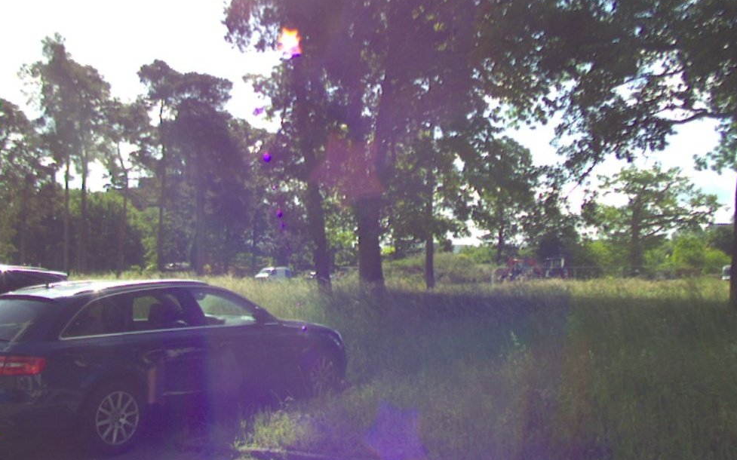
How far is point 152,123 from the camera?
68.9 meters

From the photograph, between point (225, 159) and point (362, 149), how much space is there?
107ft

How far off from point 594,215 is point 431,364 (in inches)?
499

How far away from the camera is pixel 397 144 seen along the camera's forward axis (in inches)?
1377

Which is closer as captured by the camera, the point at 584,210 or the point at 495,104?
the point at 584,210

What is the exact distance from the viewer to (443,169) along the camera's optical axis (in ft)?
110

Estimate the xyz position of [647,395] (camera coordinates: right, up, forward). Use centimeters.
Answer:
(214, -125, 604)

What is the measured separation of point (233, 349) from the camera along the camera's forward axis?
7155 millimetres

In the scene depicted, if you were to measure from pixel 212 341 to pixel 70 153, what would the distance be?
57.7 metres

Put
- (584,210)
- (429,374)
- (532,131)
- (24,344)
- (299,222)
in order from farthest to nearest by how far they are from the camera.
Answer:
(532,131), (299,222), (584,210), (429,374), (24,344)

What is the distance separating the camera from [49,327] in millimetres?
5752

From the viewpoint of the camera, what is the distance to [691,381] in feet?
21.5

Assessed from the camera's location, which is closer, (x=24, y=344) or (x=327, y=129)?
(x=24, y=344)

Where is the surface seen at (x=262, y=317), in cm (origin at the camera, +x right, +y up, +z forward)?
(-107, -86, 750)

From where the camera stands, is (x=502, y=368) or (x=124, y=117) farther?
(x=124, y=117)

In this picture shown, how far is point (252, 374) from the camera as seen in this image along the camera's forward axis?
287 inches

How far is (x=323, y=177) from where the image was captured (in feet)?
95.5

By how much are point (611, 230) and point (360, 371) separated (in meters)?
12.5

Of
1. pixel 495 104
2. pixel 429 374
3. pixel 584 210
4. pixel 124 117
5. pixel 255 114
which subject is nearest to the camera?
pixel 429 374

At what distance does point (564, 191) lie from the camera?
2090 cm

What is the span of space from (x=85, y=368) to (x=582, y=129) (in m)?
16.1

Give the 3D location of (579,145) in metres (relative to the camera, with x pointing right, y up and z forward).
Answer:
(5.59, 2.18, 21.08)

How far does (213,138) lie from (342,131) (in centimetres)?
3267
